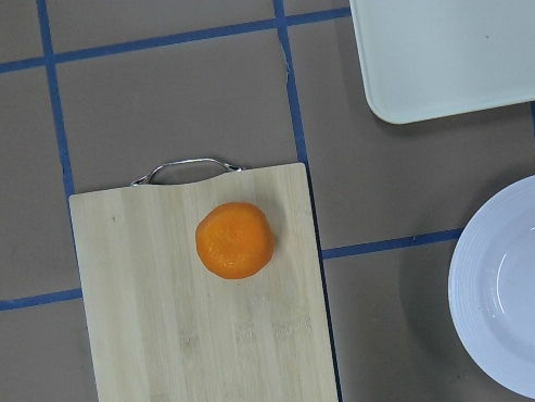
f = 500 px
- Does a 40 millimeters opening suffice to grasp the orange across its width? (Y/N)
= N
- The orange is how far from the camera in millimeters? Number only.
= 447
